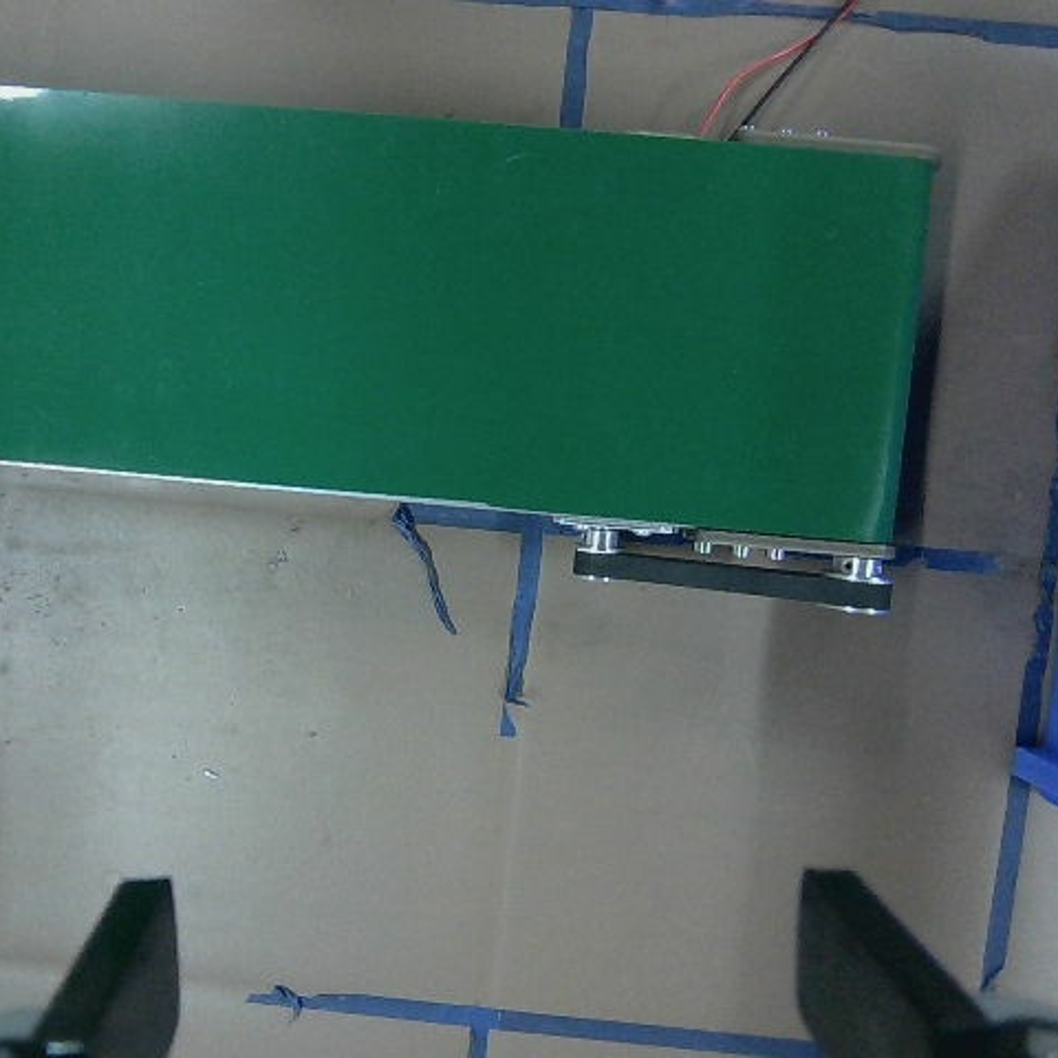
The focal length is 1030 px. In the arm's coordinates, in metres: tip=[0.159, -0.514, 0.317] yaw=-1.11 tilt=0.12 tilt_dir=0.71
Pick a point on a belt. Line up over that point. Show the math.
Belt: pixel (314, 265)
Spot straight below the gripper: (456, 657)
Gap right in the picture ≈ -0.052 m
Gap up in the picture ≈ 0.164 m
Picture right, in the arm's axes = (cos(yaw), sin(yaw)) = (cos(-1.11), sin(-1.11)) = (0.445, -0.896)
Picture up, in the arm's axes = (-sin(yaw), cos(yaw)) = (0.896, 0.445)
Move = gap right × picture right + gap up × picture up = -0.052 × (0.445, -0.896) + 0.164 × (0.896, 0.445) = (0.124, 0.120) m
New position = tip + move = (0.159, -0.514) + (0.124, 0.120) = (0.283, -0.394) m
Distance to move = √(0.124² + 0.120²) = 0.173 m
Lined up before the move (within 0.02 m)? 0.173 ≥ 0.02, so no
